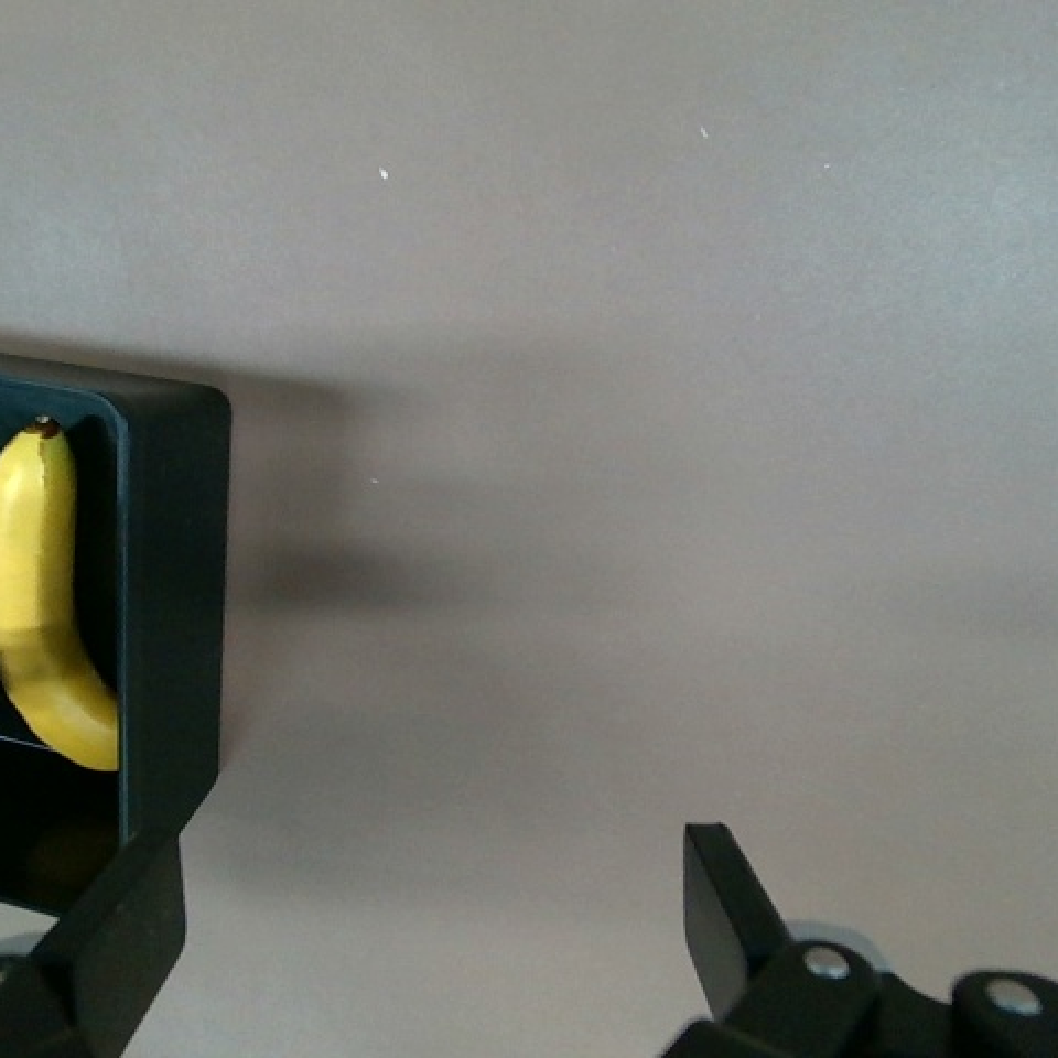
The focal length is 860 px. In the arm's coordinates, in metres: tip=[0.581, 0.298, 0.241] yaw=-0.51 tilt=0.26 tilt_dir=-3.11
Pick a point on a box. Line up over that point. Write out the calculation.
Box: at (179, 598)
Going straight down, the gripper lands at: (578, 534)
Error right in the image ≈ -0.172 m
Error up in the image ≈ -0.023 m
Image right, in the arm's axes = (cos(yaw), sin(yaw)) = (cos(-0.51), sin(-0.51)) = (0.873, -0.488)
Image up, in the arm's axes = (-sin(yaw), cos(yaw)) = (0.488, 0.873)
Move = error right × image right + error up × image up = -0.172 × (0.873, -0.488) + (-0.023) × (0.488, 0.873) = (-0.161, 0.064) m
New position = tip + move = (0.581, 0.298) + (-0.161, 0.064) = (0.420, 0.362) m
Distance to move = √((-0.161)² + 0.064²) = 0.173 m
Lined up before moving (within 0.02 m)? 0.173 ≥ 0.02, so no
